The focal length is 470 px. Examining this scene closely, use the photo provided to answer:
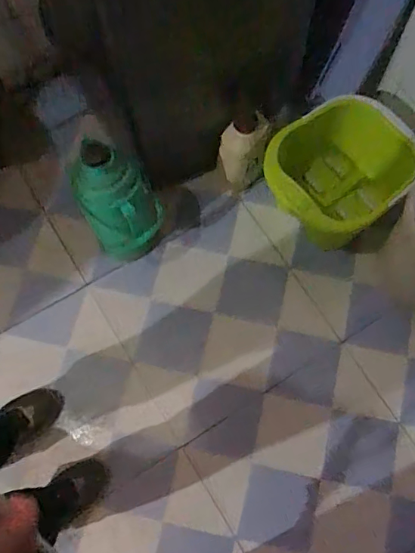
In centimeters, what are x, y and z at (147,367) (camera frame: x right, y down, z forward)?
(-15.8, 24.2, 124.0)

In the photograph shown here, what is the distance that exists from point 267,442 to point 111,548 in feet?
1.446

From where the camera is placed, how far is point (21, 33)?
1.268 metres

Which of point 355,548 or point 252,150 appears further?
point 252,150

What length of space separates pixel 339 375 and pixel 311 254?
348 mm

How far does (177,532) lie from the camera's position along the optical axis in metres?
1.099

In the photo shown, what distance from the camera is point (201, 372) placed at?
1235 mm

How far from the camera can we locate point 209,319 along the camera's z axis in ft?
4.253

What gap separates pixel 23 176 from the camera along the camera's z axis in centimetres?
138.8

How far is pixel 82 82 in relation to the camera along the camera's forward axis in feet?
4.355

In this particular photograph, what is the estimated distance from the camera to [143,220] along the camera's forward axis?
1168 millimetres

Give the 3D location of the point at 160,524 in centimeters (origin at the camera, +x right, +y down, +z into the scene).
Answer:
(-11.3, 59.9, 110.4)

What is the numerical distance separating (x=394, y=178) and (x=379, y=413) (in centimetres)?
64.7

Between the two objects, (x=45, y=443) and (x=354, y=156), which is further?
(x=354, y=156)

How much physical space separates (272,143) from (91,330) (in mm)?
696

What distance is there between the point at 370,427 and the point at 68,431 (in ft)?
2.481

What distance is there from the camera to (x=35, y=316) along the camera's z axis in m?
1.301

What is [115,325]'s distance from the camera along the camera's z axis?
1.278 meters

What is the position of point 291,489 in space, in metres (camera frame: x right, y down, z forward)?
(0.207, 0.527, 1.117)

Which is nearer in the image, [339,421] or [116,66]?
[339,421]

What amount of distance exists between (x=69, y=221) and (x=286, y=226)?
0.615 m
